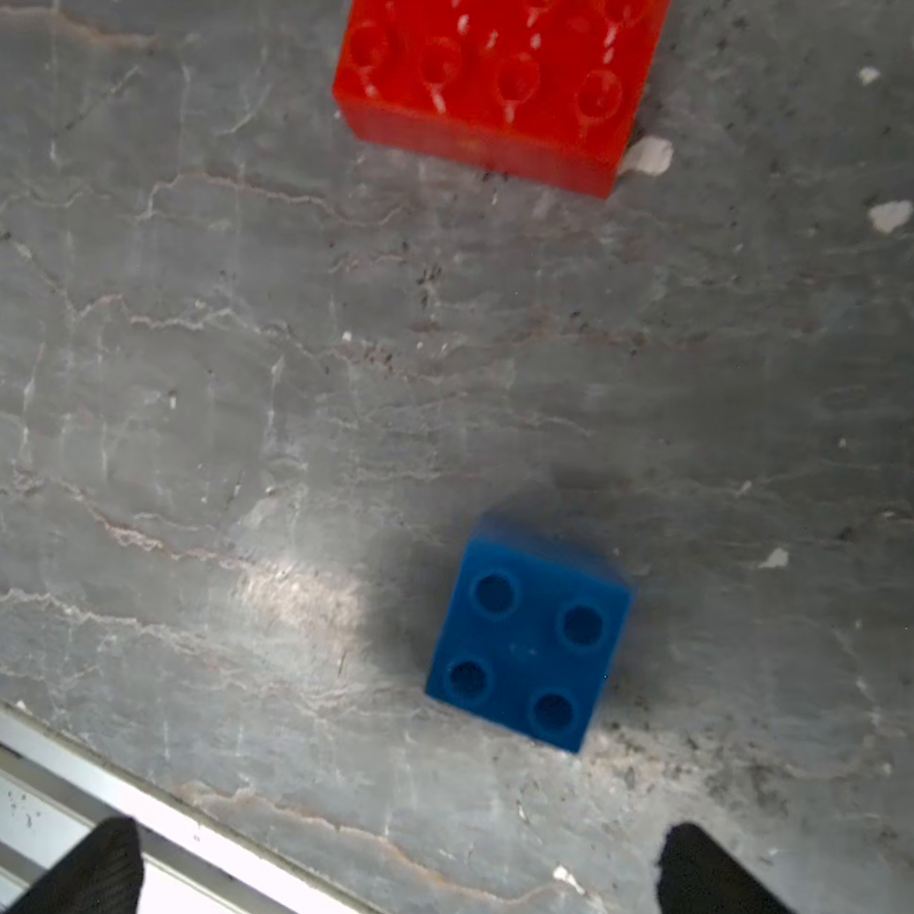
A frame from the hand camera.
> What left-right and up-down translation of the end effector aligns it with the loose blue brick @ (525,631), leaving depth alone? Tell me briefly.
2.1 cm right and 1.9 cm up, then it's aligned.
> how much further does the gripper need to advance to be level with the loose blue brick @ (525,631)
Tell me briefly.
2.8 cm from the fingertips.
